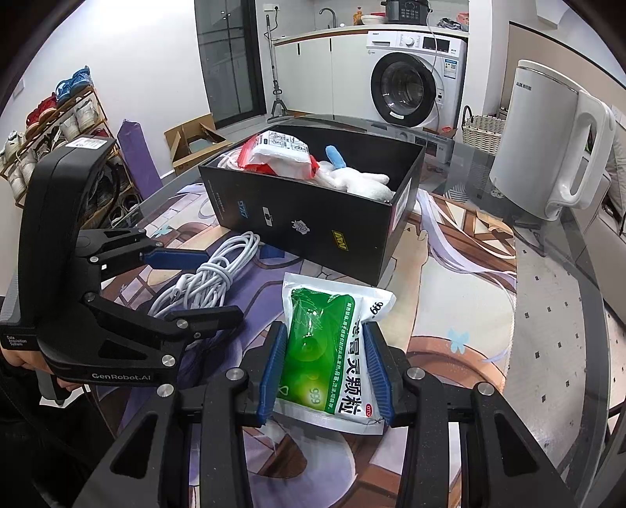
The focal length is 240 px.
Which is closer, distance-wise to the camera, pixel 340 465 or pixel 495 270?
pixel 340 465

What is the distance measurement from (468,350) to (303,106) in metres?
2.334

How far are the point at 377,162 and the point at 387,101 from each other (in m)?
1.347

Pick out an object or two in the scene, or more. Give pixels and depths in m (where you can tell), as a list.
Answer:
- cable [219, 269]
- white plush toy [360, 180]: 0.191 m
- cardboard box [192, 141]: 1.102 m
- tall white kettle [548, 132]

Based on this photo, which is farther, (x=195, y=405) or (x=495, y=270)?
(x=495, y=270)

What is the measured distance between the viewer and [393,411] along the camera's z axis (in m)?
0.064

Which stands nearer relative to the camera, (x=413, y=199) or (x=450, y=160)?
(x=413, y=199)

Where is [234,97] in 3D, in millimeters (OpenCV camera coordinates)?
(-867, -1664, 1730)

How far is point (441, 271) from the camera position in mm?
187

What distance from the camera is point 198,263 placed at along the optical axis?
0.186 m

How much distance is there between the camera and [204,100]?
1093 millimetres

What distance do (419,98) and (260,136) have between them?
145.1 centimetres

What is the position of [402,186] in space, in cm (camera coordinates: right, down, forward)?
(5.1, -5.4, 14.3)

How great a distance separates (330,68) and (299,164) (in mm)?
1893

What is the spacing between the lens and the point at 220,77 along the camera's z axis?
149.9 centimetres

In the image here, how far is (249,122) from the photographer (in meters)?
1.977

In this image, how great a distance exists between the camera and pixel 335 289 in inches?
5.52

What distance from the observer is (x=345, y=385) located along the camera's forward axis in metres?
0.108
